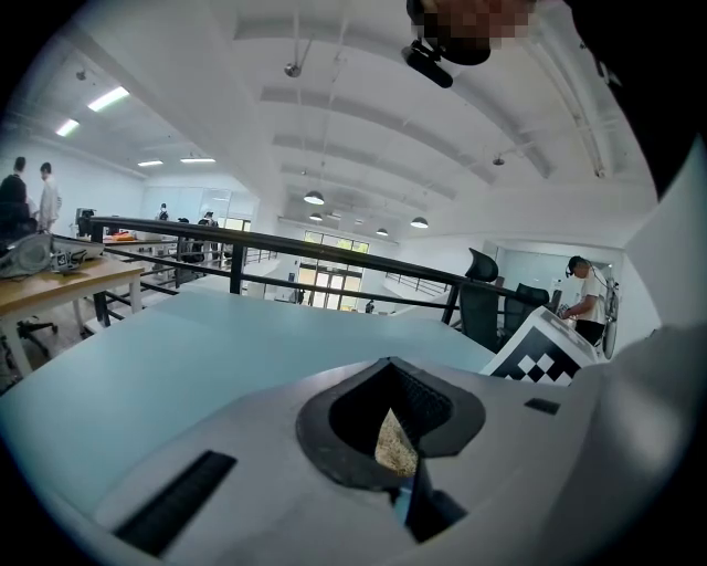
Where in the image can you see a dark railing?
(276, 245)

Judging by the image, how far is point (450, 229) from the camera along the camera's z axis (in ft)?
16.45

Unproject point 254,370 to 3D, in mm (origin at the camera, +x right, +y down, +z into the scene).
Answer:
(-187, 182, 271)

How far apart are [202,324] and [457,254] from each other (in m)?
5.95

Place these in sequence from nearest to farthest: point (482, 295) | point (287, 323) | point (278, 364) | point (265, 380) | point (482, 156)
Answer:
1. point (265, 380)
2. point (278, 364)
3. point (287, 323)
4. point (482, 295)
5. point (482, 156)

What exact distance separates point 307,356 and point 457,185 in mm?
5762

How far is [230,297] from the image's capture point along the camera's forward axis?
574 mm

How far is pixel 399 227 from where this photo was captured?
22.682ft

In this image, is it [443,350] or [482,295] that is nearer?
[443,350]

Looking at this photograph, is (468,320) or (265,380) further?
(468,320)

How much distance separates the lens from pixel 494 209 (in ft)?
11.84

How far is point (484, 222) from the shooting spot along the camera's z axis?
3.91 m

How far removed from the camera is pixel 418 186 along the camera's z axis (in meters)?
4.70

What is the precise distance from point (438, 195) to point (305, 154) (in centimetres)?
435.5

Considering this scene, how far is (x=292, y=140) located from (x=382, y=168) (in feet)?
8.62

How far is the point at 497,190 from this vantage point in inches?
138.19

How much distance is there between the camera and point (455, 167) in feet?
11.10

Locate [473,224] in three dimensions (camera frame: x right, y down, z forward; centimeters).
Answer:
(368.3, -158.1, 424.3)
